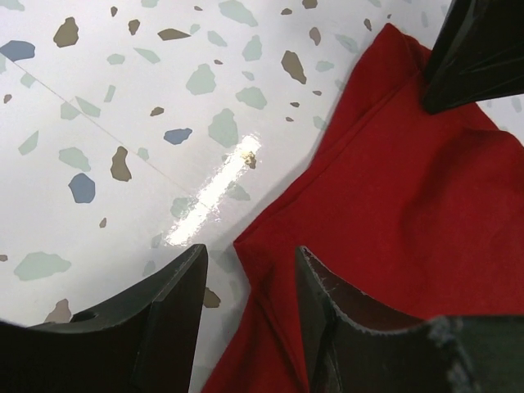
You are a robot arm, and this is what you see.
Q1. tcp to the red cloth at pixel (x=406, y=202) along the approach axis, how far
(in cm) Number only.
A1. 5.4

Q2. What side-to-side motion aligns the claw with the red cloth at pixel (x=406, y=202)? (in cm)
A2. right 9.9

